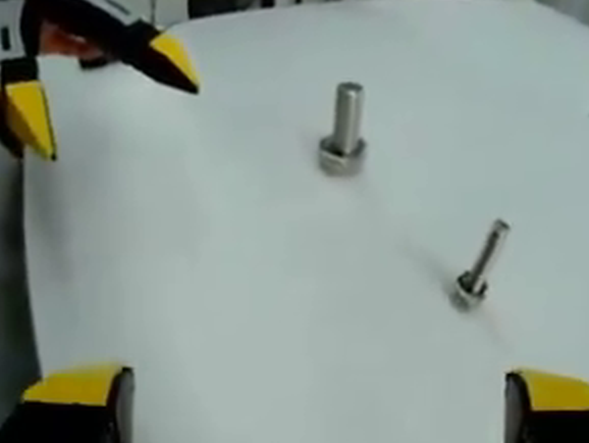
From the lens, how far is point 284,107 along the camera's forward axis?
396 millimetres

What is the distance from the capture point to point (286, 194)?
0.301 metres

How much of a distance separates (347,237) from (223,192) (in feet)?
0.305

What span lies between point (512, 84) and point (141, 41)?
0.438 meters

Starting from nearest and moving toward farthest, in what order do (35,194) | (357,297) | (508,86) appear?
(357,297) < (35,194) < (508,86)

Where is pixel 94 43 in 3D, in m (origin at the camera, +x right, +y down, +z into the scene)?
(-0.143, -0.123, 0.265)

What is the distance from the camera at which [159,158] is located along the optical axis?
0.330 meters

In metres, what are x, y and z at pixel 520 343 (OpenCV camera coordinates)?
(0.125, 0.070, 0.212)

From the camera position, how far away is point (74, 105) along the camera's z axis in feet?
1.298

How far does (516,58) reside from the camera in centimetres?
56.0

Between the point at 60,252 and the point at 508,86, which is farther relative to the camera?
the point at 508,86

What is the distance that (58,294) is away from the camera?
8.91 inches

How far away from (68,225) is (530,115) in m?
0.457

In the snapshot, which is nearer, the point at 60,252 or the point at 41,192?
the point at 60,252

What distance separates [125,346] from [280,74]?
0.342 m

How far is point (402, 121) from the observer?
1.266ft

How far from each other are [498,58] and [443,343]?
1.628 feet

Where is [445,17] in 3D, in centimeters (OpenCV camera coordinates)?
(27.7, -36.8, 69.3)

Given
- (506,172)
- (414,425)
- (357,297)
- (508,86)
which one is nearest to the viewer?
(414,425)

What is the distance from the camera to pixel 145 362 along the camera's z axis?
0.661 ft

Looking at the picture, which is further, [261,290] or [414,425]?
[261,290]

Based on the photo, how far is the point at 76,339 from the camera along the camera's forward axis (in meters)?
0.206

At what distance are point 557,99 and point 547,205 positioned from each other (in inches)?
9.82
